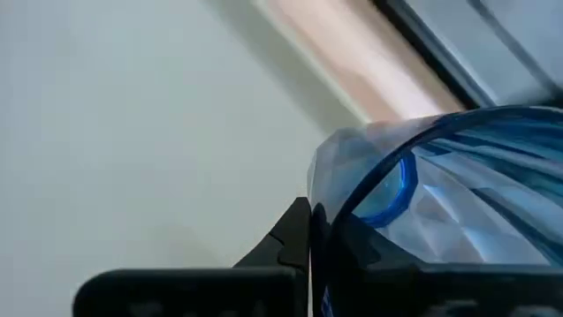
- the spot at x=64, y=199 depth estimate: 23 cm.
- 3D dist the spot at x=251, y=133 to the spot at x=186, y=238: 10 cm.
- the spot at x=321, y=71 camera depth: 28 cm.
